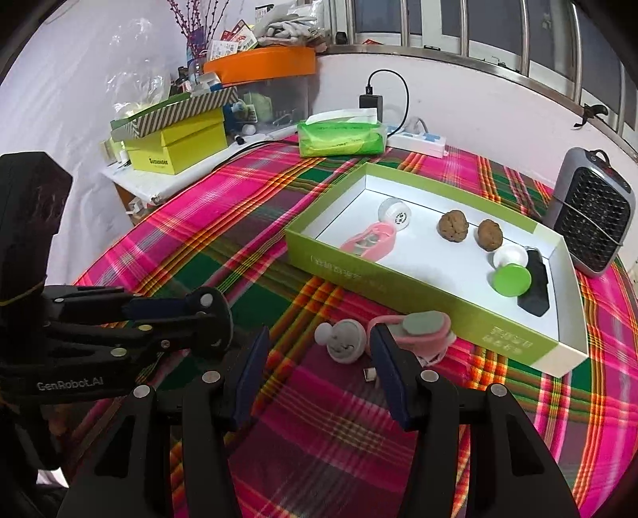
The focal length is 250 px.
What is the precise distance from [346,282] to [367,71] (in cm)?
56.2

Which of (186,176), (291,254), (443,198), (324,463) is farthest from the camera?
(186,176)

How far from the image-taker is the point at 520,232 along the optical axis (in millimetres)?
188

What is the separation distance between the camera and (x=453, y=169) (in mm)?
332

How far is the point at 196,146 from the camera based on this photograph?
0.390 meters

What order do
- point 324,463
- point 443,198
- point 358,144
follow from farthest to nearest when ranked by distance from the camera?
point 358,144 > point 443,198 > point 324,463

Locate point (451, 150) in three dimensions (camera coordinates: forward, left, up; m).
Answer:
(0.407, -0.273, 0.241)

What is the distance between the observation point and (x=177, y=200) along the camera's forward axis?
300 millimetres

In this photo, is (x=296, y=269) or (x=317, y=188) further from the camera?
(x=317, y=188)

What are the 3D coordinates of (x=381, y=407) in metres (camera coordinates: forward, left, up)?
(0.116, -0.035, -0.077)

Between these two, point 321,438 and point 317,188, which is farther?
point 317,188

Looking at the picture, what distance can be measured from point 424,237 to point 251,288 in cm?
15.7

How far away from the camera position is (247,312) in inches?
6.54

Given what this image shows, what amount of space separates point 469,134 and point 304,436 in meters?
0.593

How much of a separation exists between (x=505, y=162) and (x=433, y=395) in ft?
1.859

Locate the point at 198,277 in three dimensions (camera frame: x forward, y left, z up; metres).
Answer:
(0.193, 0.102, -0.009)

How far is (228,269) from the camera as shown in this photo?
7.75 inches

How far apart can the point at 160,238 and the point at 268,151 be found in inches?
9.82

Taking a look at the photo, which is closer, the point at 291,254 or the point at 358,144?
the point at 291,254

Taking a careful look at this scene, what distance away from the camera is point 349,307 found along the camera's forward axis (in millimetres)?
163

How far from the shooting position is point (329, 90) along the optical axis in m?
0.527

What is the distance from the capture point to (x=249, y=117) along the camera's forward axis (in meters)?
0.500

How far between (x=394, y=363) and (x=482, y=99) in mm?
561
